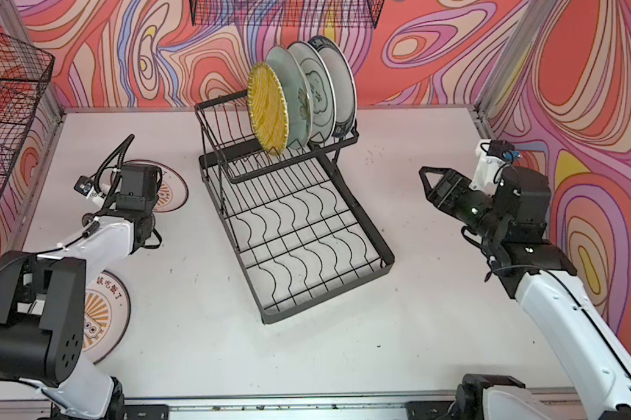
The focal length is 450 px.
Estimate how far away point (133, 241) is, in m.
0.694
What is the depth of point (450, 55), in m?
1.144
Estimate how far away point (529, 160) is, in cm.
107.7
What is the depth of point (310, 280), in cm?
91.0
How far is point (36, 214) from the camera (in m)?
1.030
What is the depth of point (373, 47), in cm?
113.2
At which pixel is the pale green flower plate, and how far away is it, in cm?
(288, 70), 82.5 cm
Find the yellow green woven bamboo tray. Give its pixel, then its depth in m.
(266, 105), 0.867 m
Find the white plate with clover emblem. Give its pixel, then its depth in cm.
(323, 118), 84.8 cm
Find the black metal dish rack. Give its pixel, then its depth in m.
(314, 236), 0.965 m
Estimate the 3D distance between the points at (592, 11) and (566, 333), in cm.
66.8
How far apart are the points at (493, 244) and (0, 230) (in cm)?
98.1
